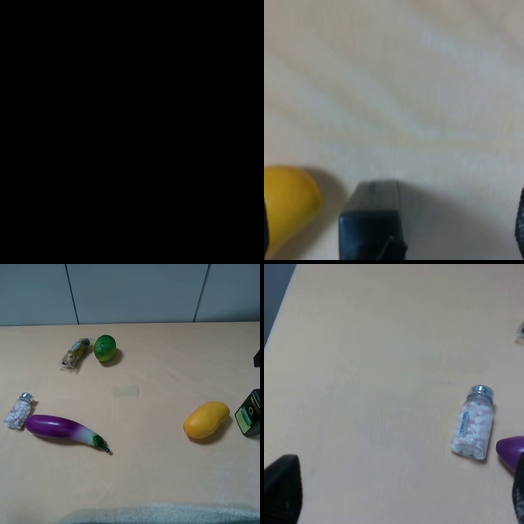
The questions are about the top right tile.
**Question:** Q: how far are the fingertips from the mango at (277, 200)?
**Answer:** 145mm

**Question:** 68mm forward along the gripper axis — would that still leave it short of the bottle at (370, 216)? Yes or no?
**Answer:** no

